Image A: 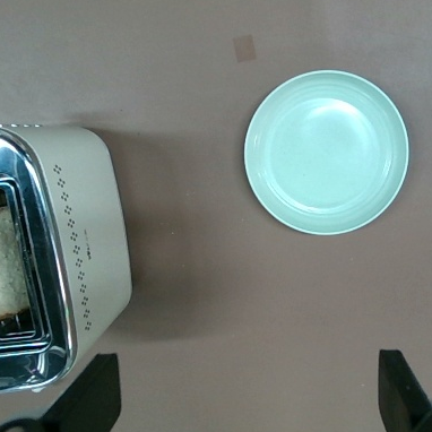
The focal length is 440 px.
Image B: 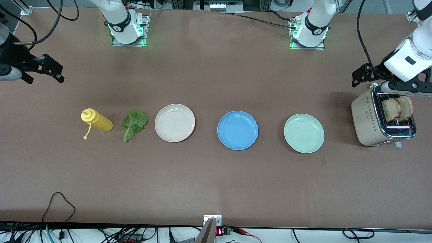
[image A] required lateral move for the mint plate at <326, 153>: Right.
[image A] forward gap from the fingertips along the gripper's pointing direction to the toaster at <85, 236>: 27.7 centimetres.
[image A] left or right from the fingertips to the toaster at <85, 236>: Left.
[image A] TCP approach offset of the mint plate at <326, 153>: 39.2 centimetres.
